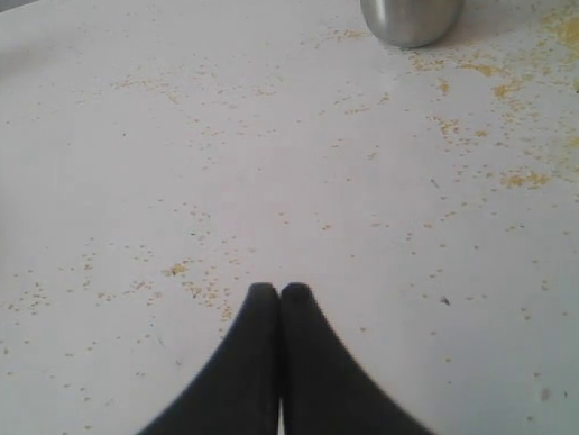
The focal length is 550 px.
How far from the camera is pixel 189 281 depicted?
11.83 inches

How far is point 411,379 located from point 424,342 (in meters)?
0.02

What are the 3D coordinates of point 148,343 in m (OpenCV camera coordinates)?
(-0.070, 0.062, 0.279)

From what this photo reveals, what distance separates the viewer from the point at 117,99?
17.85 inches

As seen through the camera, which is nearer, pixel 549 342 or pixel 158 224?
pixel 549 342

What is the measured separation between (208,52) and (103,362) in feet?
0.95

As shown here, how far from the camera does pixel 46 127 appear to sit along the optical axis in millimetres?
448

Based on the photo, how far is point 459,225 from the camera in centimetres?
28.7

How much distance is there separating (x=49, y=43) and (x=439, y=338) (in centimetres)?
50.3

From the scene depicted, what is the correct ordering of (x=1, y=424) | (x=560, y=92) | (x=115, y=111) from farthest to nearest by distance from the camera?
(x=115, y=111)
(x=560, y=92)
(x=1, y=424)

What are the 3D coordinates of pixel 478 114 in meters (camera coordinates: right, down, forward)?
(0.116, -0.063, 0.340)

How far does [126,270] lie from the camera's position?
316 mm

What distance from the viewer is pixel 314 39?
443mm

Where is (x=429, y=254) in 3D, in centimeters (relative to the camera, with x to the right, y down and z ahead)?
(6.9, 1.8, 27.9)

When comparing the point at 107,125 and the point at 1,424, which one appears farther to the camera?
the point at 107,125

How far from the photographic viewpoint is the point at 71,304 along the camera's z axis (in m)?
0.31

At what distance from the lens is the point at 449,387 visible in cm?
23.3

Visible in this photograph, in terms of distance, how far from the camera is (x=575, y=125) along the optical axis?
1.038ft

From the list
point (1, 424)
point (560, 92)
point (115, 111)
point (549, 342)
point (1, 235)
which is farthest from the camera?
point (115, 111)

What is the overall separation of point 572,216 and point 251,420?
0.25 metres

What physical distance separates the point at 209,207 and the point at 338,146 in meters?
0.09

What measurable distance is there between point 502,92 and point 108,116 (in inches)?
11.58

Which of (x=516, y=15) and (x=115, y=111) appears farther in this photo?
(x=115, y=111)
